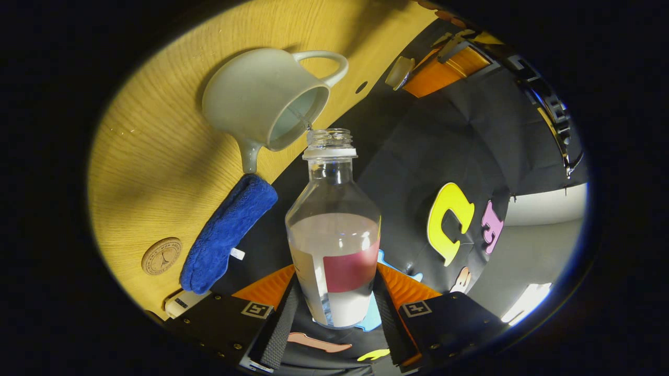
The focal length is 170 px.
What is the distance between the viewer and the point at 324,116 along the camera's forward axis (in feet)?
1.280

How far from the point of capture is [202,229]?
0.207 meters

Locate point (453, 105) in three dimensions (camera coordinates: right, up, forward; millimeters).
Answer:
(494, 416, 465)

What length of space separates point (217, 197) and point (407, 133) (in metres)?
0.584

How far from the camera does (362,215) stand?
91 millimetres

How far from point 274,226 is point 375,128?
458mm

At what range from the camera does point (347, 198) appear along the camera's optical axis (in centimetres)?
9.3

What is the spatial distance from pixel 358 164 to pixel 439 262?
0.530 metres

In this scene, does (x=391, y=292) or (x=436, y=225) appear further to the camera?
(x=436, y=225)

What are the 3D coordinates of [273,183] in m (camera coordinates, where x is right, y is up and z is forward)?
(-0.166, 0.027, 0.420)

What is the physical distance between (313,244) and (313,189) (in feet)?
0.118

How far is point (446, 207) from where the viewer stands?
1.686 feet

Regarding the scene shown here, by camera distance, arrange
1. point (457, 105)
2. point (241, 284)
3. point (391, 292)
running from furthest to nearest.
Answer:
point (457, 105) > point (241, 284) > point (391, 292)

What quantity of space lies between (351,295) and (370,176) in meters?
0.406

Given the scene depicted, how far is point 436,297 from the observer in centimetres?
6.2

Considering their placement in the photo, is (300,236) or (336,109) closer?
(300,236)

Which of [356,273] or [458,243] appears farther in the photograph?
[458,243]

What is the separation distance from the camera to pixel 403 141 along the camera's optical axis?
51.6cm

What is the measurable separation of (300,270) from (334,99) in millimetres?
396

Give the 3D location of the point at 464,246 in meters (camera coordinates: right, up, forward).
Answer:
(0.590, -0.279, 0.545)

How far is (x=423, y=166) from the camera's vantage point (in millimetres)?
516

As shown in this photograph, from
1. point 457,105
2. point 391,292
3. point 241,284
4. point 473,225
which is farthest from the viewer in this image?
point 473,225

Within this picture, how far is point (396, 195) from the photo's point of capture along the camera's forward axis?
0.477 m
